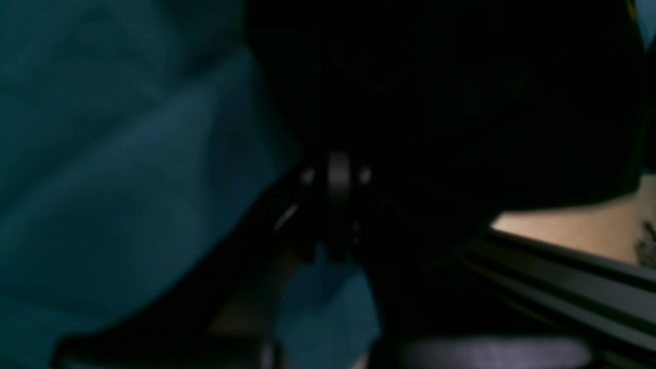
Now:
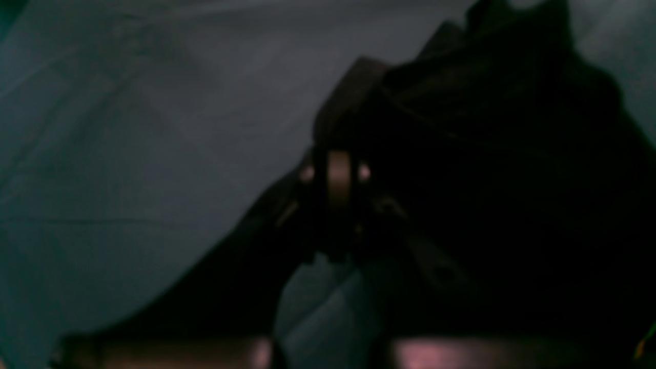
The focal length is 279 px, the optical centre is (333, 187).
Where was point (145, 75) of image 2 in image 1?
out of view
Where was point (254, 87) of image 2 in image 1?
out of view
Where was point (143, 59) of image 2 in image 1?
out of view
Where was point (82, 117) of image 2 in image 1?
out of view
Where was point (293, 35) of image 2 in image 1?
out of view
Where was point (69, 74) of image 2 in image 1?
out of view
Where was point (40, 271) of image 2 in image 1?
out of view
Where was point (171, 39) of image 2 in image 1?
out of view
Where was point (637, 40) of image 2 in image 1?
out of view
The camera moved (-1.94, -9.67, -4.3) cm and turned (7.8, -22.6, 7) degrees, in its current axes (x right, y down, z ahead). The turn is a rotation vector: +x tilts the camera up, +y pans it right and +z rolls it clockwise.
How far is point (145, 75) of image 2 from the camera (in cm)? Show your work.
Same point in image 1: out of view, so can't triangulate
Estimated depth: about 20.6 cm
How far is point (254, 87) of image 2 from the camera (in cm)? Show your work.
Same point in image 1: out of view, so can't triangulate
Estimated depth: about 19.7 cm
